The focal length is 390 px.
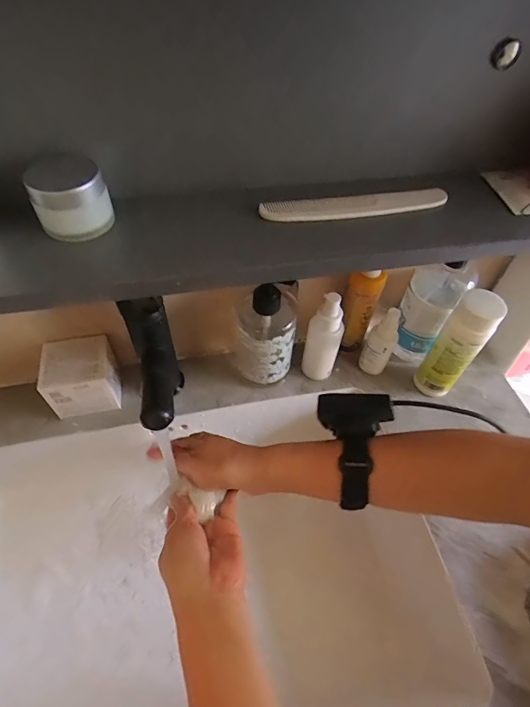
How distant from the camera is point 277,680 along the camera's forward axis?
15.58 inches

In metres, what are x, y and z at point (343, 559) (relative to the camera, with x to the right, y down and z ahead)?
(0.091, 0.238, 0.455)

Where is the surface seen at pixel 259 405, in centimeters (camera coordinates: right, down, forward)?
(-0.7, 6.6, 50.3)

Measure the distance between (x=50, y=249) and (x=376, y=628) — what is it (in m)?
0.487

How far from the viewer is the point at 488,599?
38.3cm

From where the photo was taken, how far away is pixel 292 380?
20.72 inches

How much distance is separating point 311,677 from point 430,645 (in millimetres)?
125

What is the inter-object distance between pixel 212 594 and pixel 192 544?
0.142ft

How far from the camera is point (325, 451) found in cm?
36.0

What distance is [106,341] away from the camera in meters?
0.464

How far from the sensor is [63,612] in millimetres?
454

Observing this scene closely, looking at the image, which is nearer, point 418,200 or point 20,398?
point 418,200

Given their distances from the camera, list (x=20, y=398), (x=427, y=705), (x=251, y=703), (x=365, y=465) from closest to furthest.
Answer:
(x=251, y=703)
(x=365, y=465)
(x=427, y=705)
(x=20, y=398)

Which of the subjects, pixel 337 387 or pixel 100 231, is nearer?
pixel 100 231

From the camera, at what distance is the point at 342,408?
373mm

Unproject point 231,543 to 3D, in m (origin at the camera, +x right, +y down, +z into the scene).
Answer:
(-0.029, 0.168, 0.347)

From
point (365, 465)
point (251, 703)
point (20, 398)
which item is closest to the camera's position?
point (251, 703)

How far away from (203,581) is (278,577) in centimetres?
17.5

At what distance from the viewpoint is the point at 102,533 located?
1.657 ft

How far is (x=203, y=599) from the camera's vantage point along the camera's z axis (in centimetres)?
29.9

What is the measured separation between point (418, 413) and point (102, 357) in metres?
0.404

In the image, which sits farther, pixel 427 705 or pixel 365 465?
pixel 427 705

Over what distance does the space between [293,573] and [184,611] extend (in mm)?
196
